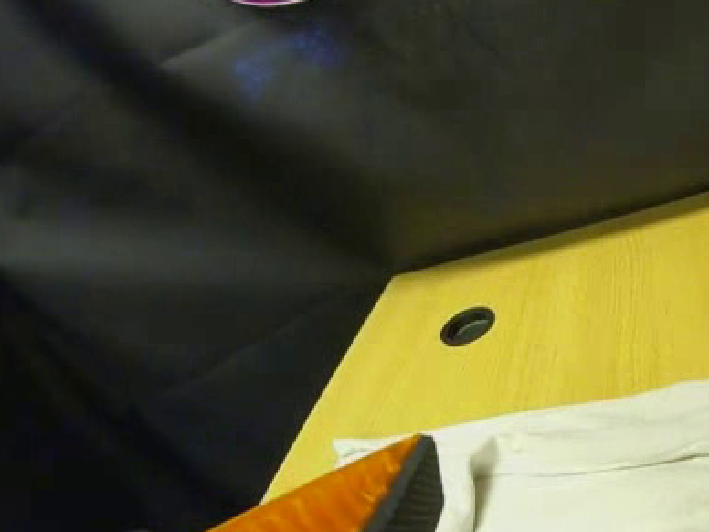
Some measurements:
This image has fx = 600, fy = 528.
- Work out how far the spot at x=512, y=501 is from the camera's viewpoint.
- 30.5 cm
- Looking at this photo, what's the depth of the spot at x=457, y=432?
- 38.6 cm
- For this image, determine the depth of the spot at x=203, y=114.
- 54.3 cm
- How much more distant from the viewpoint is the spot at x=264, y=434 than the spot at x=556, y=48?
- 36.4 cm
